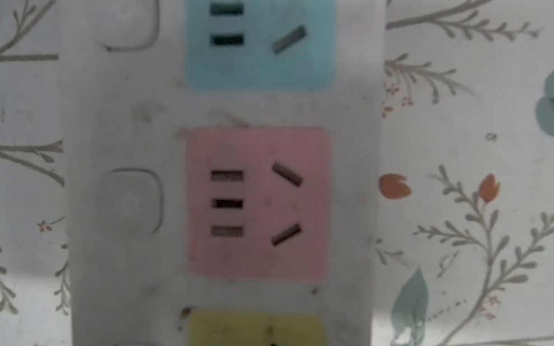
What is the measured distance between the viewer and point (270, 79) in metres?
0.087

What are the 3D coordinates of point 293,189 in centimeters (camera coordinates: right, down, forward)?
(0.3, 0.4, 8.7)

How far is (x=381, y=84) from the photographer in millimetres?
88

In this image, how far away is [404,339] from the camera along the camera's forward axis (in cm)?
12.3

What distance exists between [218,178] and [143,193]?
0.059ft

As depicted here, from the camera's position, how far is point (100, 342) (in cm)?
8.8

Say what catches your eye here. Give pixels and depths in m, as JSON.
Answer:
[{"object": "white power strip", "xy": [355, 189], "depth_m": 0.088}]

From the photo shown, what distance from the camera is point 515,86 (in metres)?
0.120

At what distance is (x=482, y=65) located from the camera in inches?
4.70

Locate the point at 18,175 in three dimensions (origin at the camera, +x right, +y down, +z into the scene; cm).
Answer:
(-8.7, 0.1, 11.9)

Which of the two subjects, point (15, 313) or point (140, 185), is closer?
point (140, 185)

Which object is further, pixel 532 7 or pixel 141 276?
pixel 532 7

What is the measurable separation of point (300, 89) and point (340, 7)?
18 mm

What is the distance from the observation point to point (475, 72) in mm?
119

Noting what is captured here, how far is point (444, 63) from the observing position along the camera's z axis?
119mm

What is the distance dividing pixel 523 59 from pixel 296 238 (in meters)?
0.086

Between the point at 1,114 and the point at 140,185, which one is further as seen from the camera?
the point at 1,114

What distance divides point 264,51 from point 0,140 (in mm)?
96
